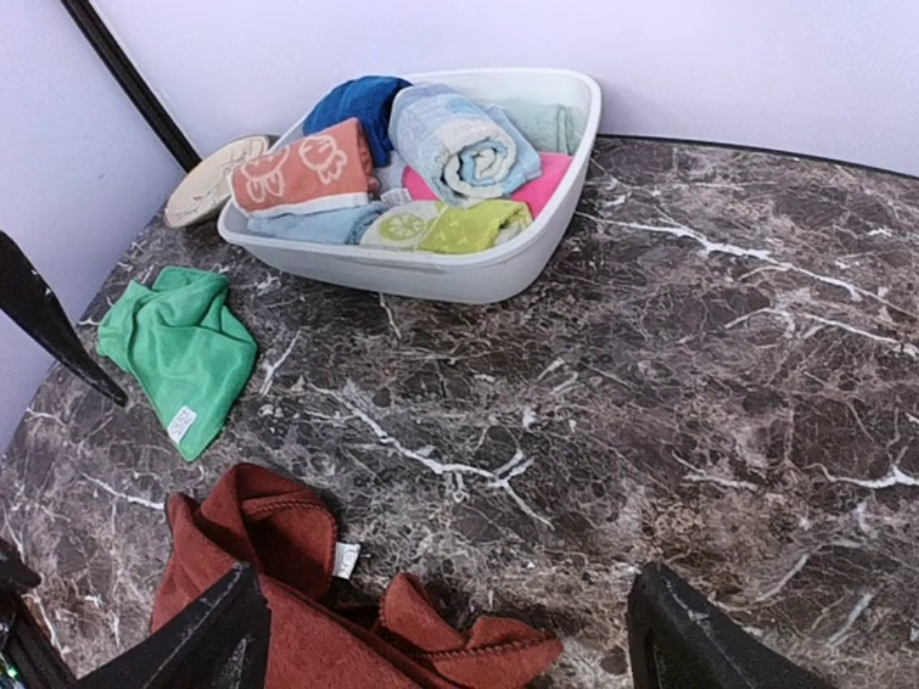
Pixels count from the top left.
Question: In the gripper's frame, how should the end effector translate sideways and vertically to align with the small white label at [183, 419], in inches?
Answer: 10 in left, then 6 in down

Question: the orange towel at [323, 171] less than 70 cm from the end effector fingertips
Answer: yes

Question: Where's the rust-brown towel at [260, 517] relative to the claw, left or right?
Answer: left

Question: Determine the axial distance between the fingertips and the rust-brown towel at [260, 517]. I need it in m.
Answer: about 0.17 m

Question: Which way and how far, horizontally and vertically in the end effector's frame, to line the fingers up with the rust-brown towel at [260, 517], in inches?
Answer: 5 in left, then 6 in down

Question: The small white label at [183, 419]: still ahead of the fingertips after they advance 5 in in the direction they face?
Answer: yes

